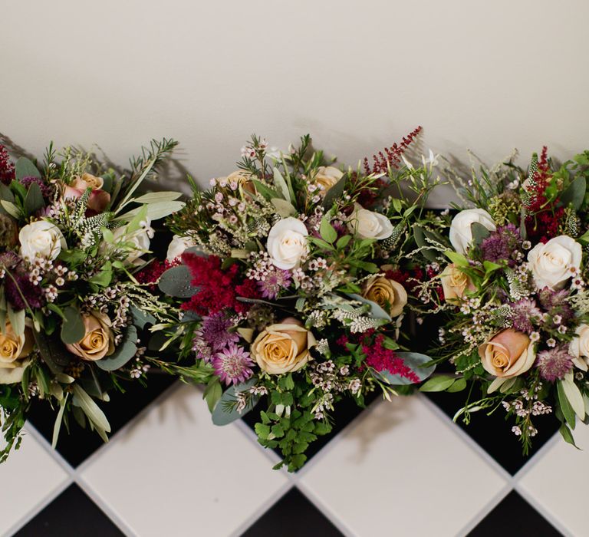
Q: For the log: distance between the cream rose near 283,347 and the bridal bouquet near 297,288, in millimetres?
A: 60 millimeters.
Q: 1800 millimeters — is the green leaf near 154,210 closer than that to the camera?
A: Yes.
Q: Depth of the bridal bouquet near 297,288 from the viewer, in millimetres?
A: 842 millimeters.
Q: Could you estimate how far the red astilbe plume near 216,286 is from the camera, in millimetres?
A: 813 millimeters.
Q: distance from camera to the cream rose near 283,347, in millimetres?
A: 835 millimeters.
